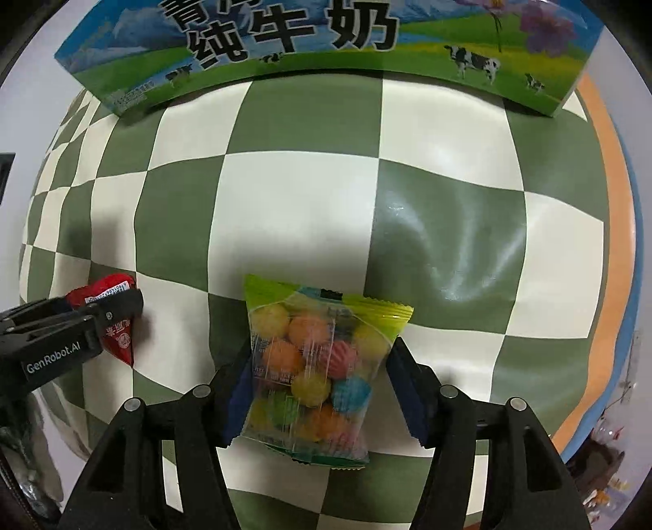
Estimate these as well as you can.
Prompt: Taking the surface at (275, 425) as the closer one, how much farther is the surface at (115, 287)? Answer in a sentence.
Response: The depth of the surface at (115, 287) exceeds that of the surface at (275, 425) by 2.6 centimetres.

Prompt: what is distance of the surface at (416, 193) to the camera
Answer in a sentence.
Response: The distance between the camera and the surface at (416, 193) comes out to 9.8 centimetres.

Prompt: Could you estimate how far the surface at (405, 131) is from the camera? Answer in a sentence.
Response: The surface at (405, 131) has a depth from the camera of 10.0 centimetres.

